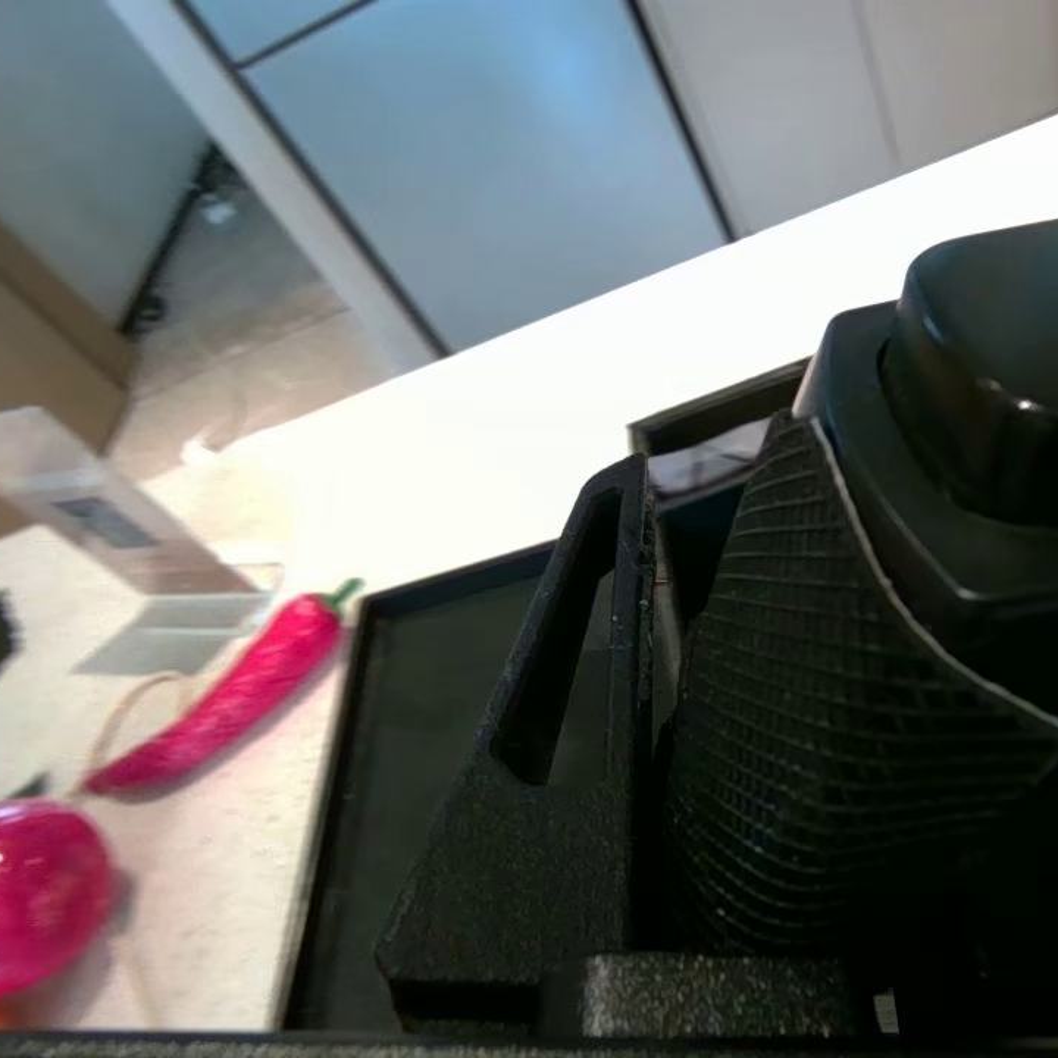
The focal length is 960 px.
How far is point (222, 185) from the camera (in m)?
3.81
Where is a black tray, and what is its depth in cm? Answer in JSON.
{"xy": [384, 736], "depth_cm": 43.9}
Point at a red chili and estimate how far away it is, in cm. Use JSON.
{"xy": [228, 689], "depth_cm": 47.2}
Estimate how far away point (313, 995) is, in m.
0.37
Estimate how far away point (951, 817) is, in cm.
6.0
